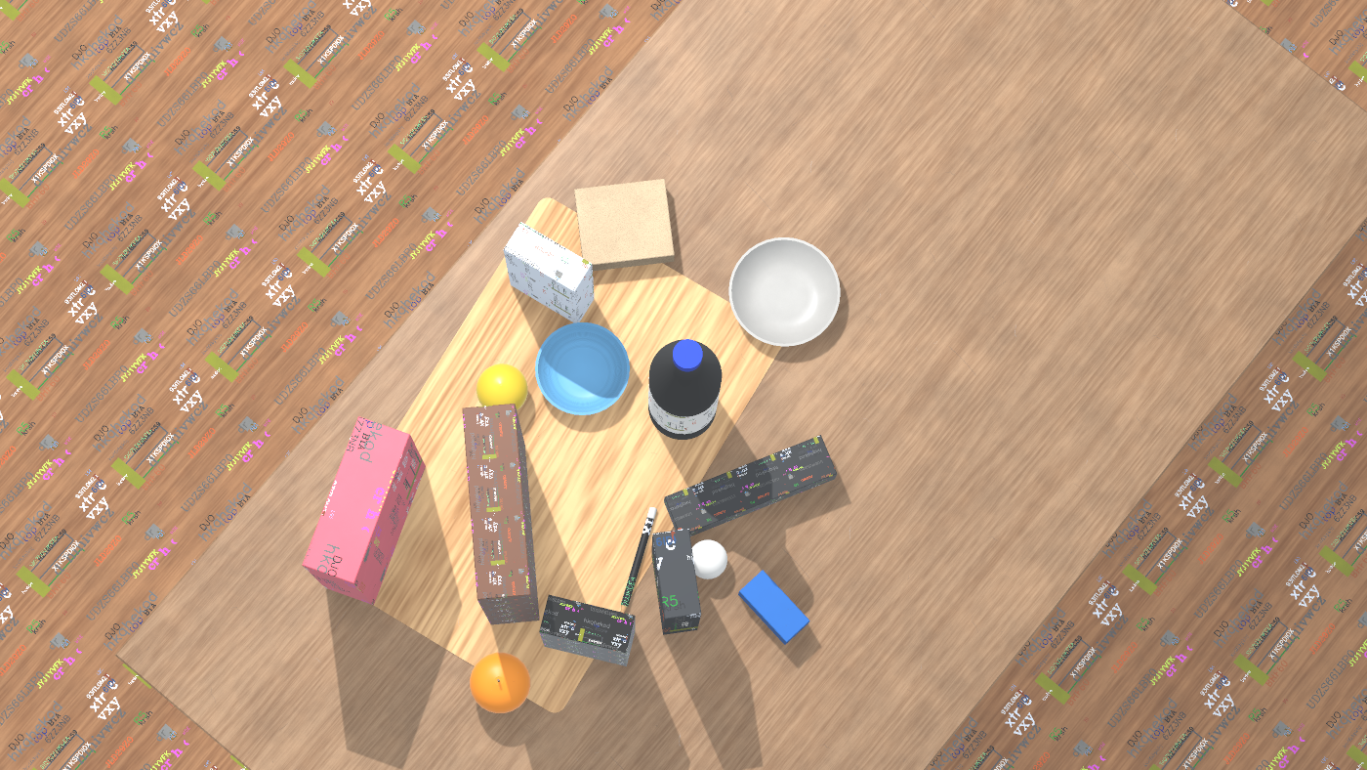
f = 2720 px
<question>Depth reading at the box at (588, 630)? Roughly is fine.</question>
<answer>From where the picture was taken, the box at (588, 630) is about 2.8 m away.</answer>
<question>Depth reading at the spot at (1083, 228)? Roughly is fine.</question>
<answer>From where the picture was taken, the spot at (1083, 228) is about 3.1 m away.</answer>
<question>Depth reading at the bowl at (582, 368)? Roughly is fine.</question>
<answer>From where the picture was taken, the bowl at (582, 368) is about 3.0 m away.</answer>
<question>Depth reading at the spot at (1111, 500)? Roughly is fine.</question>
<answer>From where the picture was taken, the spot at (1111, 500) is about 3.0 m away.</answer>
